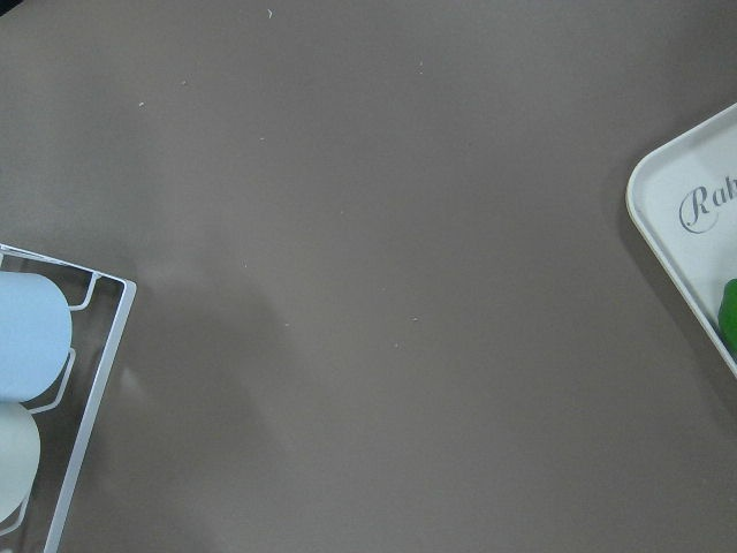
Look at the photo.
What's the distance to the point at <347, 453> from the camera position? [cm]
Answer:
It's about 36 centimeters away.
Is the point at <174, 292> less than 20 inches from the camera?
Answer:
Yes.
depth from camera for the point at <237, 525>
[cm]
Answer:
Roughly 37 centimeters.
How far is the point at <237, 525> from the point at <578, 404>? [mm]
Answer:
About 244 millimeters apart.
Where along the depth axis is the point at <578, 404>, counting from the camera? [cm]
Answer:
It's 35 centimeters away.
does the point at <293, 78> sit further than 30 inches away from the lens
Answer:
No.
